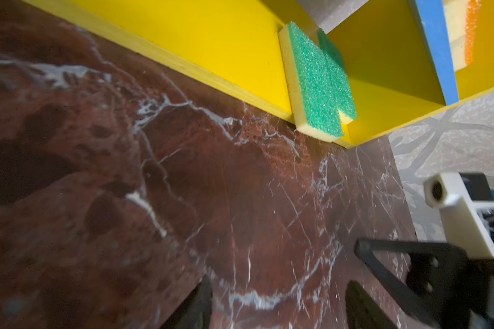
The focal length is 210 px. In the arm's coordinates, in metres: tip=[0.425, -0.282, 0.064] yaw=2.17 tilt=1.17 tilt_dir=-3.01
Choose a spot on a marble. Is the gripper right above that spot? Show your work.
Marble: at (142, 184)
Spot straight below the gripper: (216, 293)
Offset right in the picture: about -0.053 m
Offset up in the picture: about 0.047 m
Picture right, in the arm's axes = (cos(yaw), sin(yaw)) = (cos(2.17), sin(2.17)) = (-0.564, 0.826)
Picture up, in the arm's axes = (-sin(yaw), cos(yaw)) = (-0.826, -0.564)
Move = offset right * picture right + offset up * picture up = -0.053 * (-0.564, 0.826) + 0.047 * (-0.826, -0.564) = (-0.009, -0.070) m
Target = tip + move = (0.425, -0.282) + (-0.009, -0.070) = (0.416, -0.352) m
Length of the move = sqrt((-0.009)^2 + (-0.070)^2) = 0.071 m
Lined up (within 0.02 m)? 0.071 >= 0.02, so no
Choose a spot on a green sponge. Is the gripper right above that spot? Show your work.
Green sponge: at (342, 93)
Spot straight below the gripper: (216, 293)
Offset right in the picture: about 0.139 m
Offset up in the picture: about 0.230 m
Picture right, in the arm's axes = (cos(yaw), sin(yaw)) = (cos(2.17), sin(2.17)) = (-0.564, 0.826)
Picture up, in the arm's axes = (-sin(yaw), cos(yaw)) = (-0.826, -0.564)
Move = offset right * picture right + offset up * picture up = 0.139 * (-0.564, 0.826) + 0.230 * (-0.826, -0.564) = (-0.268, -0.015) m
Target = tip + move = (0.425, -0.282) + (-0.268, -0.015) = (0.157, -0.297) m
Length of the move = sqrt((-0.268)^2 + (-0.015)^2) = 0.268 m
Lined up (within 0.02 m)? 0.268 >= 0.02, so no
